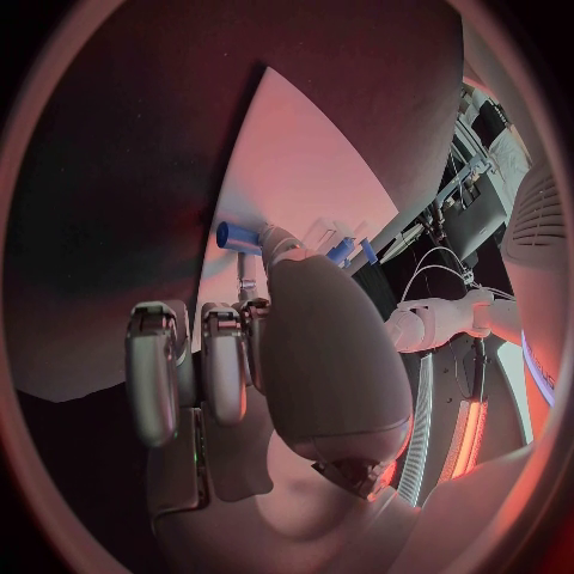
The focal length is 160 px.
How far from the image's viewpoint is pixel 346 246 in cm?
18.8

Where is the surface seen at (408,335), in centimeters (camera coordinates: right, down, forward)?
(30.9, 9.9, 32.4)

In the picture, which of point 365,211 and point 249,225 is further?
point 365,211

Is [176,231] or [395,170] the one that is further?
[395,170]

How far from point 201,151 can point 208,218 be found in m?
0.04

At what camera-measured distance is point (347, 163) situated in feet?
0.38

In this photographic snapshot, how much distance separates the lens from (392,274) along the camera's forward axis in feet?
7.48

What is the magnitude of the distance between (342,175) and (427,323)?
0.40m

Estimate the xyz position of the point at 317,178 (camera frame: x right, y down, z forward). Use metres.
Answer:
(0.026, -0.067, 0.115)

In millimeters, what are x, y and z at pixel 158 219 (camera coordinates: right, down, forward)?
(-75, -32, 76)

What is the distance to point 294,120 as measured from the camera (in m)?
0.07

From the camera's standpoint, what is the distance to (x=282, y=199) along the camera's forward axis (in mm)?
115

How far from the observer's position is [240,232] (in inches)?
4.35

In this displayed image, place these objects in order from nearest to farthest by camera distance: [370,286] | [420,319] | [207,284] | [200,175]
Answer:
[200,175], [207,284], [420,319], [370,286]

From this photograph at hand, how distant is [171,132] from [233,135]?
31 millimetres

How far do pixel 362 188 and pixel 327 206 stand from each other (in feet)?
0.17

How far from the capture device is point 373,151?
0.12m

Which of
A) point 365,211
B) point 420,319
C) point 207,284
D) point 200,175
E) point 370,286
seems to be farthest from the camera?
point 370,286

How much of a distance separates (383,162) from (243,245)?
166mm

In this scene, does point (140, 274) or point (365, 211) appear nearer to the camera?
point (140, 274)

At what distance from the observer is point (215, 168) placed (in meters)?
0.07

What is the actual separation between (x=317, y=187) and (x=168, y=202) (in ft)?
0.36

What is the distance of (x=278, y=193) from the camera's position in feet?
0.35
